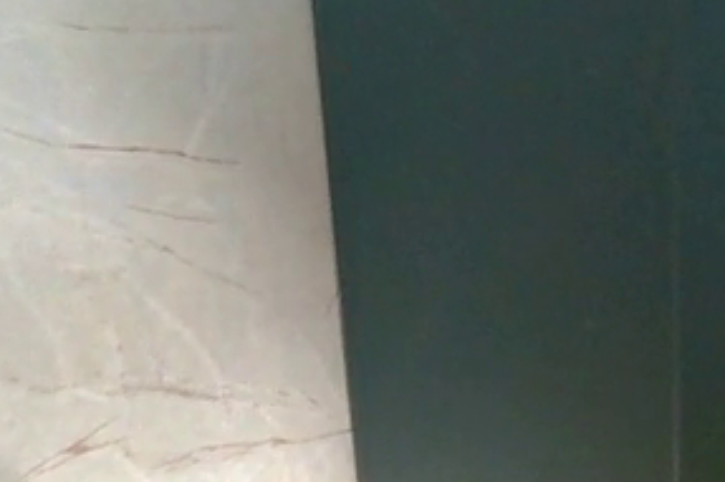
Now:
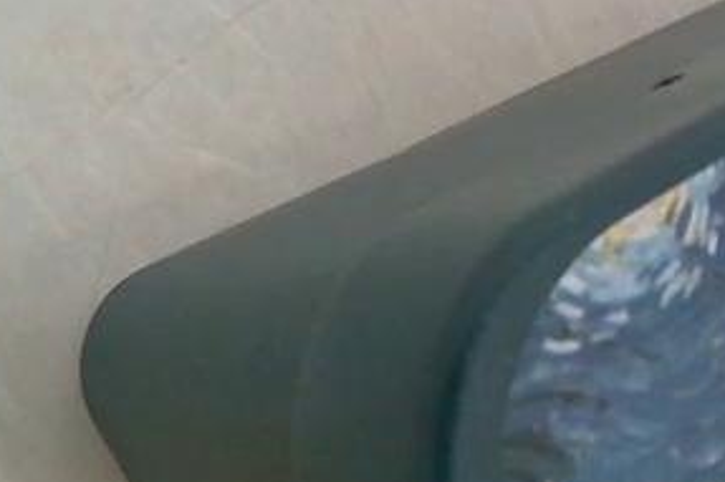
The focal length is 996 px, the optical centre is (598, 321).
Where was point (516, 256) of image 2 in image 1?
out of view
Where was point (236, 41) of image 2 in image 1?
out of view
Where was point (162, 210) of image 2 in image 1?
out of view
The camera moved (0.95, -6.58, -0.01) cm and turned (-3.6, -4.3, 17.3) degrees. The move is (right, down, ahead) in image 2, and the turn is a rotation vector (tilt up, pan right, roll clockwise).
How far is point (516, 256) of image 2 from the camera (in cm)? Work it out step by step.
Match in image 1: out of view, so can't triangulate
Depth by eye ≈ 5.1 cm
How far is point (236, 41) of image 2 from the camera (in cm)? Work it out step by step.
Match in image 1: out of view, so can't triangulate
Depth by eye ≈ 11.3 cm
